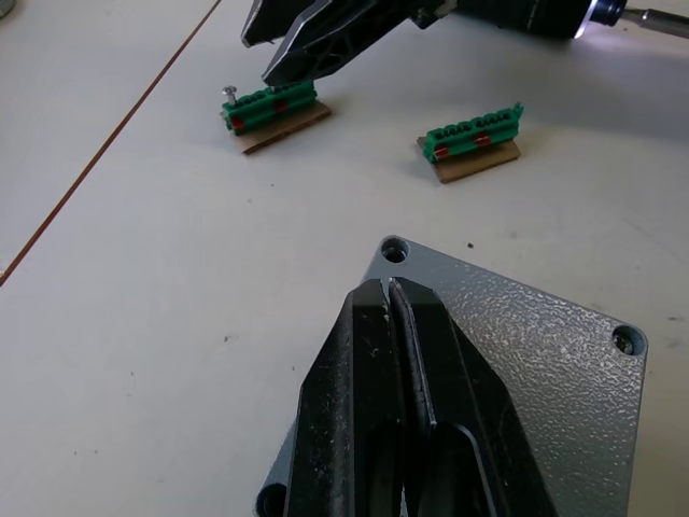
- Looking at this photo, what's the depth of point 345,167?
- 20.7 centimeters
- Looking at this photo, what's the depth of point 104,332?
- 16.5 centimeters
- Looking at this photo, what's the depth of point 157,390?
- 15.3 centimeters
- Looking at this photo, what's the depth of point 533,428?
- 9.4 centimeters
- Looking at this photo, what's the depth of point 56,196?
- 19.9 centimeters
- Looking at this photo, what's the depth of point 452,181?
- 20.2 centimeters
